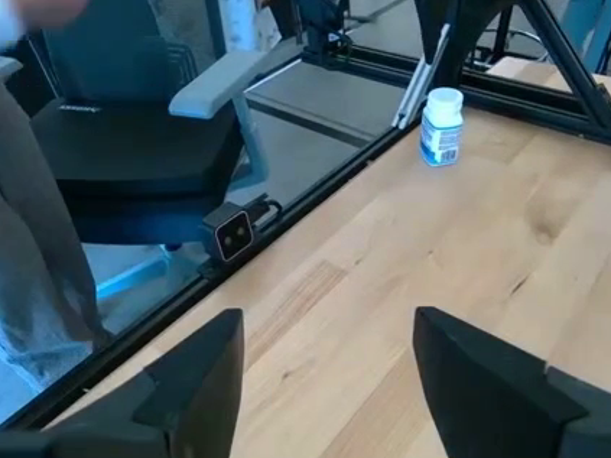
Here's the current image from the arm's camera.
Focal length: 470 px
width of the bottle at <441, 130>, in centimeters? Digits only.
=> 4.7
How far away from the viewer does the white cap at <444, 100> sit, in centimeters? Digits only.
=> 54.5
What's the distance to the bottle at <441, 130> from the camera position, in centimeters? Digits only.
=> 55.6
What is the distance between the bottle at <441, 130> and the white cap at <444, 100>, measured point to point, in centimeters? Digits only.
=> 3.5
